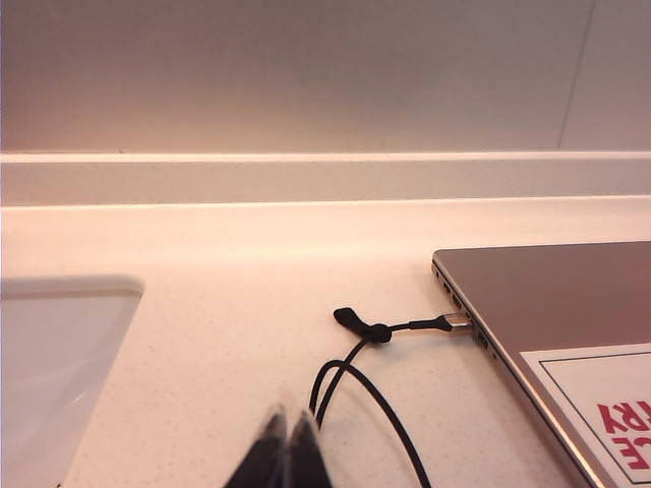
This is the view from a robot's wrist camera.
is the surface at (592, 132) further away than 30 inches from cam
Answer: nope
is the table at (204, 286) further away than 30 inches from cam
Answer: nope
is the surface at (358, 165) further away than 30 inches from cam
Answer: nope
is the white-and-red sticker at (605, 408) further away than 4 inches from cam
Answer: yep
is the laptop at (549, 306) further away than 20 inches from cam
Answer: nope
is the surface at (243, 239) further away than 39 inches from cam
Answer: nope
